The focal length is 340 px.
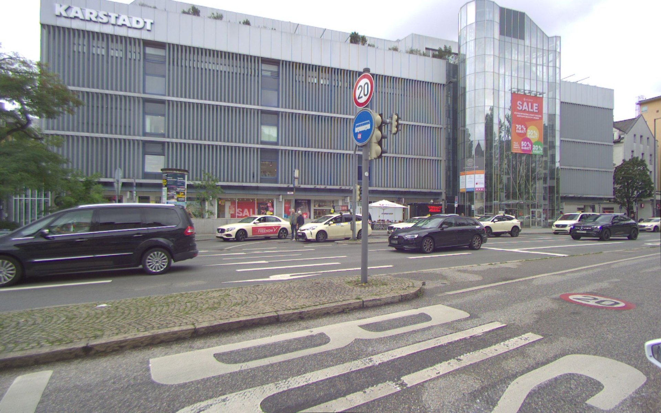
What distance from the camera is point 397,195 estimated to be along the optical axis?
4328cm

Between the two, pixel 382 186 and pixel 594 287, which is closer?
pixel 594 287

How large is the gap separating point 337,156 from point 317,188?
414 cm

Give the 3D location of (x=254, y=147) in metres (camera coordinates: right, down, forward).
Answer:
(-8.42, -6.36, 36.49)

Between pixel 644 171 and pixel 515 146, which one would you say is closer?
pixel 515 146

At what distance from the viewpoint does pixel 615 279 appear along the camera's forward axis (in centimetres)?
704

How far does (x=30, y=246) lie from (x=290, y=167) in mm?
31195

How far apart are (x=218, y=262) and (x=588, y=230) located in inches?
874

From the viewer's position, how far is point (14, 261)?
23.8 ft

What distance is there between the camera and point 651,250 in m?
12.0

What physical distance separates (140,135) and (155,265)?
91.8 ft

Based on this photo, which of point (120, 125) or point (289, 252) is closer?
point (289, 252)

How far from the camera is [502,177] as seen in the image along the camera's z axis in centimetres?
3954

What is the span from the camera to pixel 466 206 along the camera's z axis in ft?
133

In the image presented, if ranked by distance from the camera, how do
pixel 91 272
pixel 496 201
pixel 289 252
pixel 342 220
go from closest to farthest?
pixel 91 272, pixel 289 252, pixel 342 220, pixel 496 201

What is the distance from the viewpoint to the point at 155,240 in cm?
839

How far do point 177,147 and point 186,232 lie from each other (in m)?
28.1

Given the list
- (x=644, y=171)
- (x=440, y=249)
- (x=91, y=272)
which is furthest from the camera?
(x=644, y=171)

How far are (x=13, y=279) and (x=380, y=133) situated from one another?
27.9ft

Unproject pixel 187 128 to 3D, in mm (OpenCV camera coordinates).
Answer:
(-14812, -7855, 34570)

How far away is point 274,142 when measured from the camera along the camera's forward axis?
37.3 m

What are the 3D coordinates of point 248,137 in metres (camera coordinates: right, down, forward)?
(-9.13, -7.43, 36.50)

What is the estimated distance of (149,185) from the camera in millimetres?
33465
